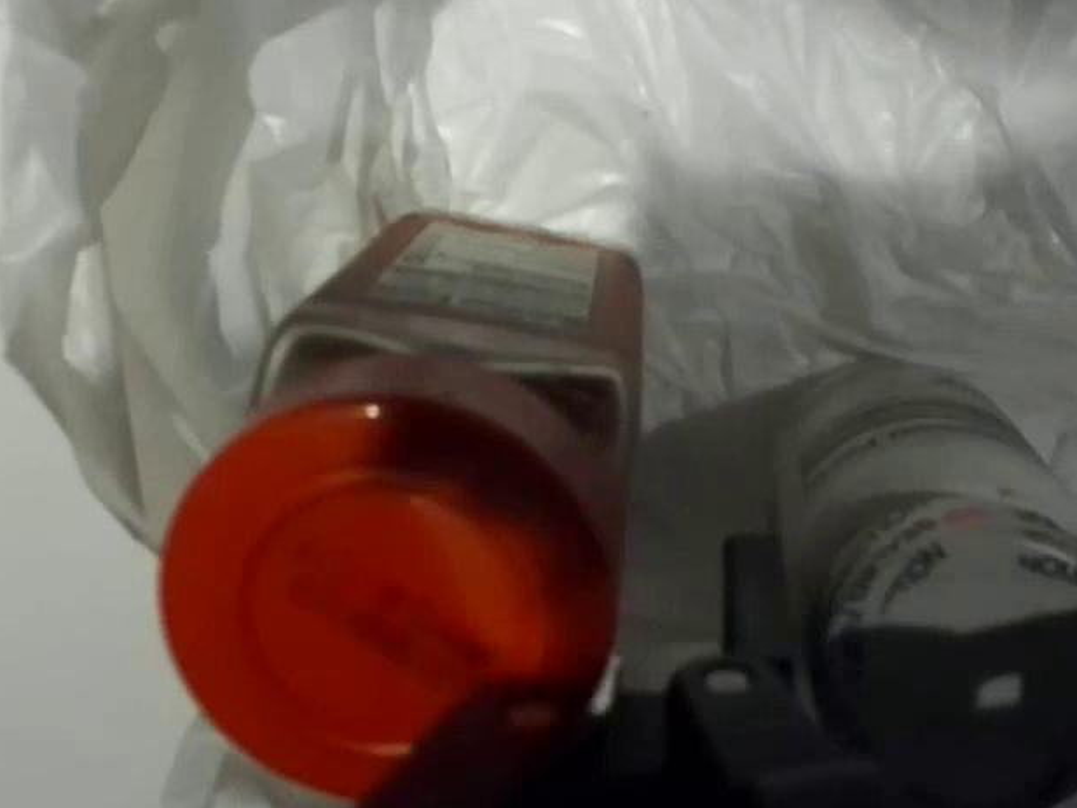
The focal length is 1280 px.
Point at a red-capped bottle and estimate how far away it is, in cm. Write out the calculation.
Pixel: (395, 534)
Edges: (193, 483), (620, 531)
Apparent size = √((620 − 193)² + (531 − 483)²) = 430 px
Real size ≈ 4.0 cm
Depth = focal length × real size ÷ apparent size = 1280 × 4.0 ÷ 430 = 11.9 cm
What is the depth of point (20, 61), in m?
0.159
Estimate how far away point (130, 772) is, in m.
0.253
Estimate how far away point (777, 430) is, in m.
0.224
